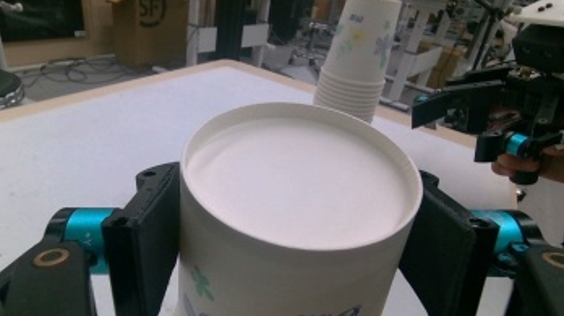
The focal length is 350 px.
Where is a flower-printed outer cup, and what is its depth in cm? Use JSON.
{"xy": [357, 59], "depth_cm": 35.5}
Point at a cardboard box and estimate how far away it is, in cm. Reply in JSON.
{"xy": [149, 10], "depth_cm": 232.8}
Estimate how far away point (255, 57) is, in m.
2.895
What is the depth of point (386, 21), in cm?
34.1
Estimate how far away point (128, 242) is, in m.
0.070
